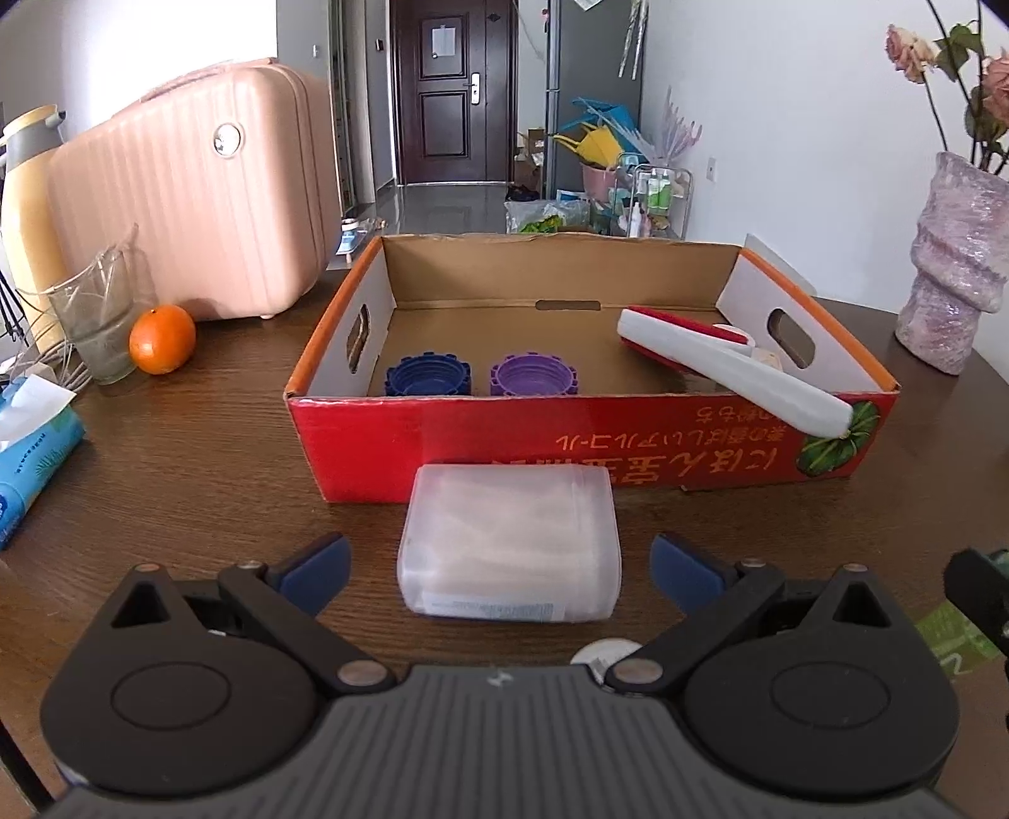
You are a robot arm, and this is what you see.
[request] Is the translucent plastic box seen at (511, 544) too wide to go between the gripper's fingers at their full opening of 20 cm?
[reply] No
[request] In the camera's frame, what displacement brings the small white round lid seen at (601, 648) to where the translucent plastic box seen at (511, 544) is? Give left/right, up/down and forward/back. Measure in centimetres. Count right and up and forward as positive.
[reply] [-3.5, 4.2, 0.8]
